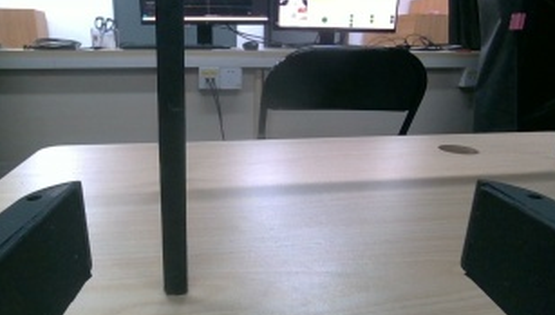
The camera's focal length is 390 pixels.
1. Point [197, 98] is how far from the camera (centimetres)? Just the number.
155.5
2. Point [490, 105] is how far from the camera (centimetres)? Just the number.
153.5
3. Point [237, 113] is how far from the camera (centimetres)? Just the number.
161.8
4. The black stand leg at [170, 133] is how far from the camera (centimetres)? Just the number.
13.2
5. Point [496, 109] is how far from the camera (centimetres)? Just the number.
152.8
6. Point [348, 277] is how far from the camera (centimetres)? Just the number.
18.3
